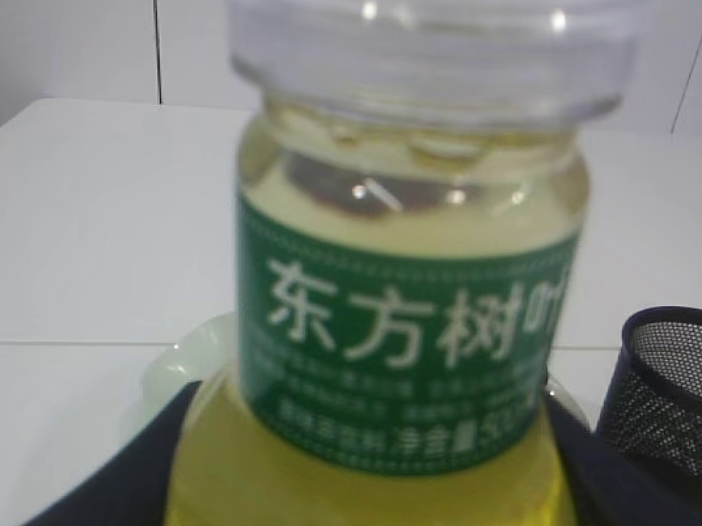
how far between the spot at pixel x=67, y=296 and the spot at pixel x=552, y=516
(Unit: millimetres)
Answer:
459 mm
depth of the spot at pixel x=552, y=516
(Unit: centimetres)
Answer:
8.7 cm
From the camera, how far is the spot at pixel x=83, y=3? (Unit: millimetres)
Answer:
852 mm
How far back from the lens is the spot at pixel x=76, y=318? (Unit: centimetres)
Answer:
45.6 cm
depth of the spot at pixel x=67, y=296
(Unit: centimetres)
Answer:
48.1 cm
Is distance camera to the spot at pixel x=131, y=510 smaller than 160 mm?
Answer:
yes
